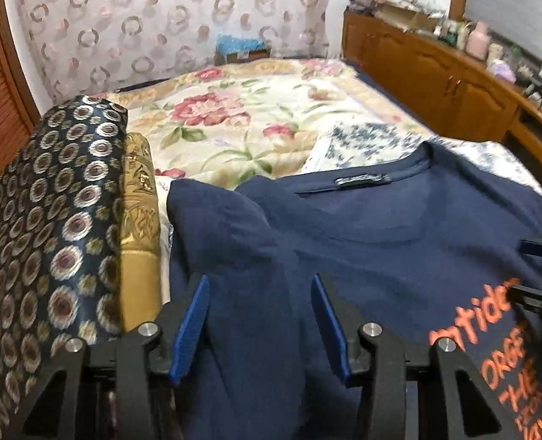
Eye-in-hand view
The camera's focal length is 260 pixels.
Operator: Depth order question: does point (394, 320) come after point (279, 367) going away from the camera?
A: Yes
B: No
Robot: A
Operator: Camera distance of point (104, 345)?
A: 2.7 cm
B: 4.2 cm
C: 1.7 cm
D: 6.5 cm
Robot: D
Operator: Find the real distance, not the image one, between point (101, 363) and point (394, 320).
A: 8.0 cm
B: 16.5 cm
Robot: B
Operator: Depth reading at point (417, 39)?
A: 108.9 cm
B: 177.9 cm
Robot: A
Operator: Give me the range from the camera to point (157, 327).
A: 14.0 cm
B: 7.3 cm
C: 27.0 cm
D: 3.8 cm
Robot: B
